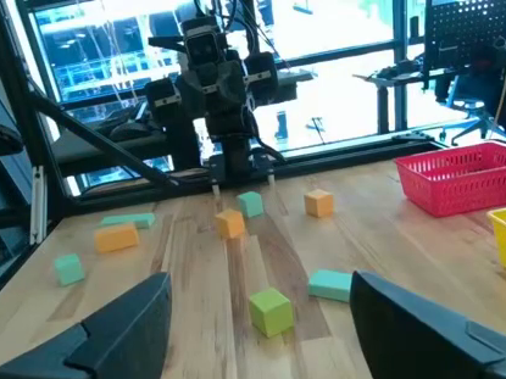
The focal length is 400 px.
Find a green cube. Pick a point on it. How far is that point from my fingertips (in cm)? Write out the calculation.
Where the fingertips would meet: at (266, 288), depth ≈ 10.9 cm
Green cube: at (271, 305), depth ≈ 36.0 cm
Forward = object depth - fingertip depth = 36.0 - 10.9 = 25.1 cm
Right of the fingertips ≈ 2.9 cm
Down from the fingertips ≈ 5.8 cm
Distance = √(forward² + right² + down²) = √(25.1² + 2.9² + 5.8²) = 25.9 cm
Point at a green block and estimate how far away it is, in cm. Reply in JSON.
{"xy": [331, 282], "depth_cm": 40.1}
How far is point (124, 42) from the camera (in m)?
3.300
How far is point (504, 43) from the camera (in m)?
2.217
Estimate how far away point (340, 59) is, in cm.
343.3
